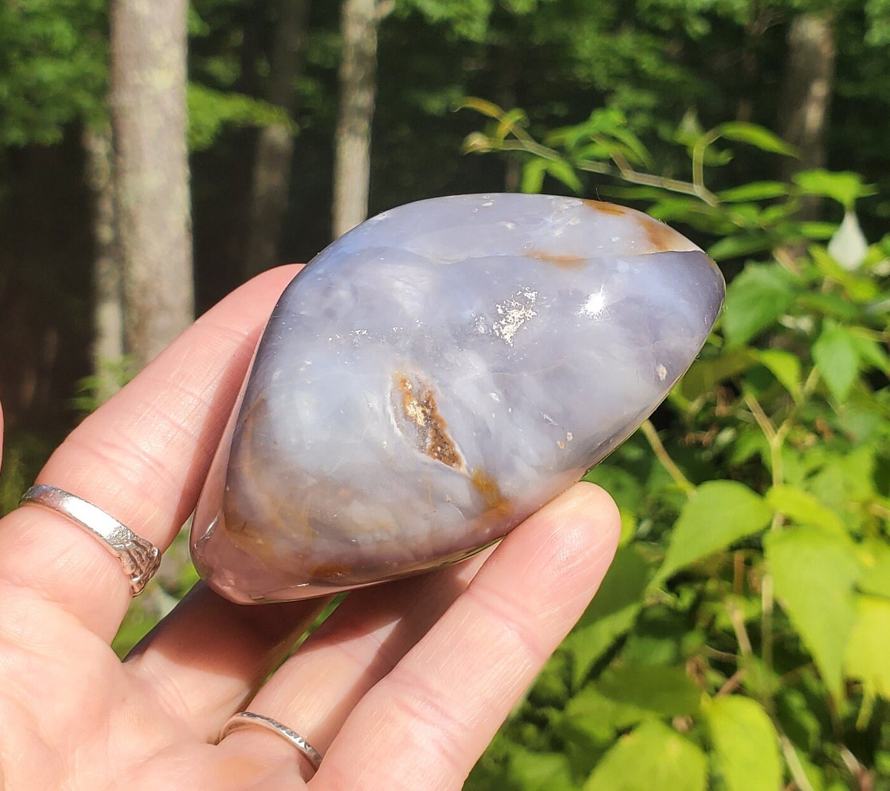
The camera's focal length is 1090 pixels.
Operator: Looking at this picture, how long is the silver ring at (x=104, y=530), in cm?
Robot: approx. 2.1 cm
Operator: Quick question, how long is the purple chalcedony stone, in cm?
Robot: approx. 7.2 cm
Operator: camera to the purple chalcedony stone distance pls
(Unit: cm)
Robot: approx. 13.5 cm
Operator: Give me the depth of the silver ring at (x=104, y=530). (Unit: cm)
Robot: approx. 15.4 cm
